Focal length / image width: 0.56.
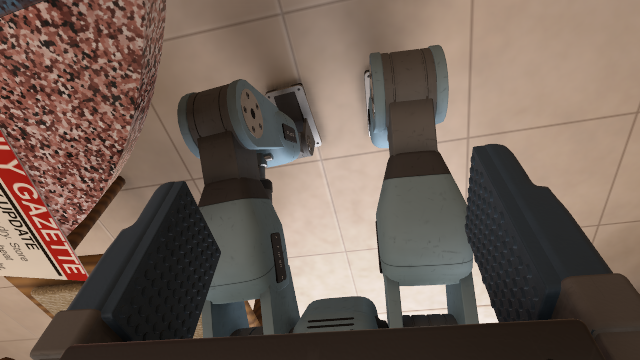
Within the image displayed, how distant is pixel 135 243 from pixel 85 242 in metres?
1.87

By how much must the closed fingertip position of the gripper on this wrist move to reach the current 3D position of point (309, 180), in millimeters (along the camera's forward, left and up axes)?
(1234, 43, 7)

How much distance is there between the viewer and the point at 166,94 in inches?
46.27

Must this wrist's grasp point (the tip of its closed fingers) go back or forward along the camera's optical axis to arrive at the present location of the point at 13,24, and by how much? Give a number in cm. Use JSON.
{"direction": "forward", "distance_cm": 19.1}

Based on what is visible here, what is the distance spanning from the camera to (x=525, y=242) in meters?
0.08

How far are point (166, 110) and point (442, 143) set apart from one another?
0.93 meters

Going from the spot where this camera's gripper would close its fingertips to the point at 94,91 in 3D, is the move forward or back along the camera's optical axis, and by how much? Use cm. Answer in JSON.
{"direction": "forward", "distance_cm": 22.8}

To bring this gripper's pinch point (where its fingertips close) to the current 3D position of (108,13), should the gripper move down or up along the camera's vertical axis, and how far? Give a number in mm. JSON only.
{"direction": "up", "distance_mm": 151}

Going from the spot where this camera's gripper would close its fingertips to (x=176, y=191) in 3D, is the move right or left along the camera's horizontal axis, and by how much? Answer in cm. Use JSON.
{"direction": "left", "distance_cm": 5.1}

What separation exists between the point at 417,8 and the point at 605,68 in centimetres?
58.0

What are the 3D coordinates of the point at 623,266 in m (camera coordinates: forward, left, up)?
(1.571, -1.301, -0.371)

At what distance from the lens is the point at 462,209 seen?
52.8cm

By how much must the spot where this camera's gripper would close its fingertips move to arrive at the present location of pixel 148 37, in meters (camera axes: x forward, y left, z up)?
(0.203, 0.160, 0.139)

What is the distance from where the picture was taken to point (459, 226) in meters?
0.52

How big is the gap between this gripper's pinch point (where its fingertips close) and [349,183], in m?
1.24

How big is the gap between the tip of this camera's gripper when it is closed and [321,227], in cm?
140.0

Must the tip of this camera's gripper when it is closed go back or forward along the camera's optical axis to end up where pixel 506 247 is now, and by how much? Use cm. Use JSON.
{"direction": "back", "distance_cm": 3.9}

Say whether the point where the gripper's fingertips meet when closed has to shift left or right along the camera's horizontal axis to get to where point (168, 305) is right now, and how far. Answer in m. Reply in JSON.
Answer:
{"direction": "left", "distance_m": 0.048}

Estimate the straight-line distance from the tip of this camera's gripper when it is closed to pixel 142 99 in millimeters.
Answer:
327

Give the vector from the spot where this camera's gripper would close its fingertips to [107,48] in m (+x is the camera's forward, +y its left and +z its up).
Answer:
(0.200, 0.196, 0.128)
